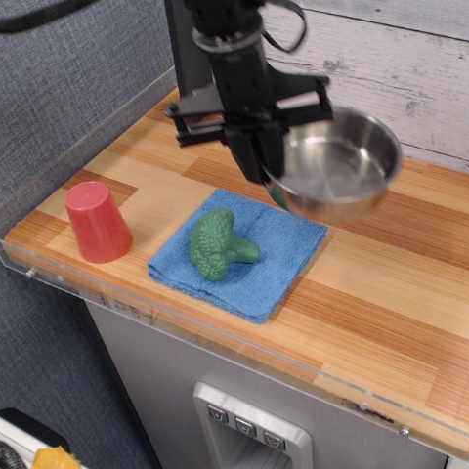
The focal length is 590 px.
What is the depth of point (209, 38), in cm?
32.3
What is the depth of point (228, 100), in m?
0.352
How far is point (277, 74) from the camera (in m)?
0.370
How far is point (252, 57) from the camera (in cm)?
33.2
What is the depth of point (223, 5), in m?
0.306
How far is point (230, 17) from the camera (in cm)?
31.1
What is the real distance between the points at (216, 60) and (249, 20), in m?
0.029
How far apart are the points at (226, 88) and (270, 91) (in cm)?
2.9
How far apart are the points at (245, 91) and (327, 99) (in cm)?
5.6
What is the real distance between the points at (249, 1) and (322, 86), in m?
0.068
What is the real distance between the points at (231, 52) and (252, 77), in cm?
2.6
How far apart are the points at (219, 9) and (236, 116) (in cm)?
8.1
